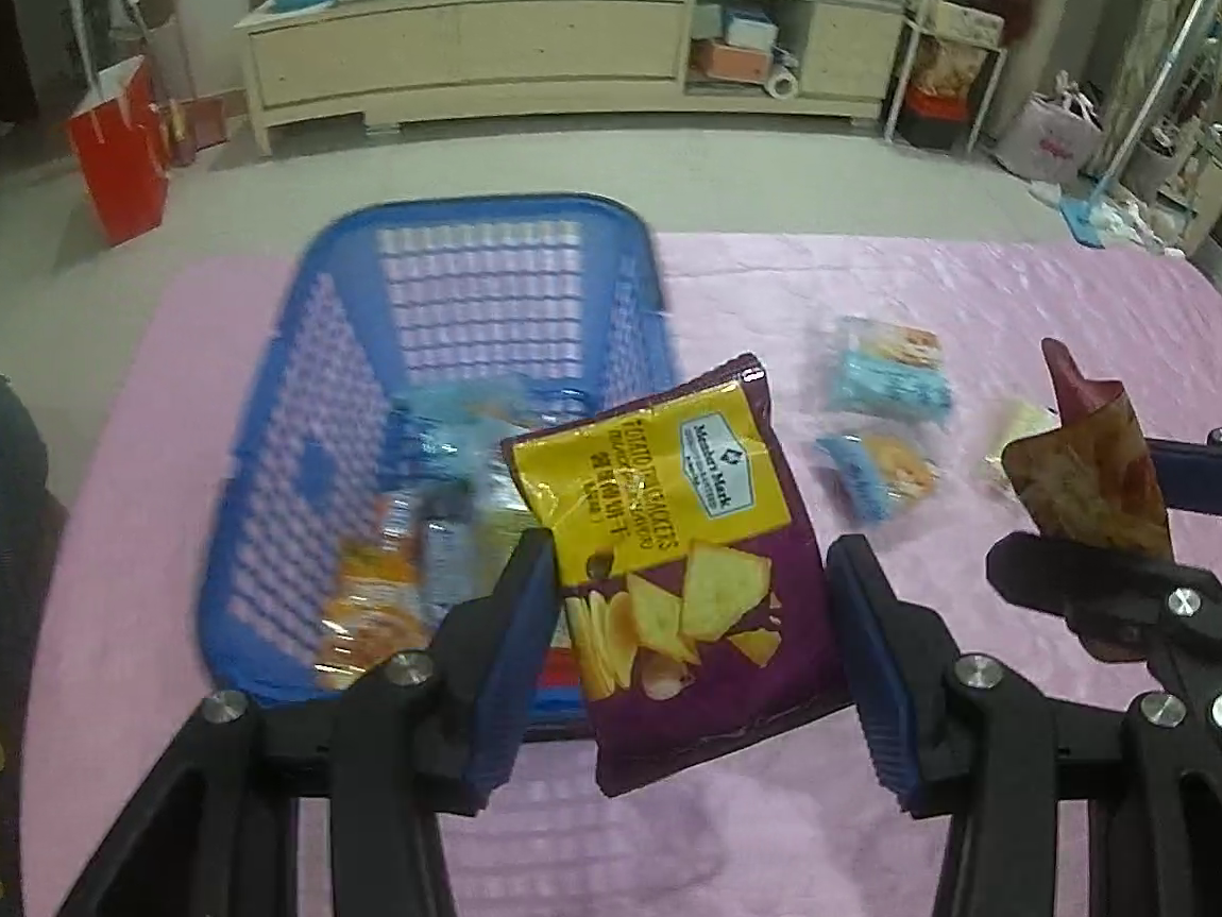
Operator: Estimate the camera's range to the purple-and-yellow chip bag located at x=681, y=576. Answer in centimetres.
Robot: Approximately 10.2 cm.
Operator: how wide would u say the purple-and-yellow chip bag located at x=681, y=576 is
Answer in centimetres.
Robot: About 4.3 cm.
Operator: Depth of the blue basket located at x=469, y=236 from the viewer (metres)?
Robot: 0.312 m, roughly.
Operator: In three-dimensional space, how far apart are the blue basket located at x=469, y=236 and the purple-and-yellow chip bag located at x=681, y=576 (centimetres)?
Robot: Looks like 25.9 cm.
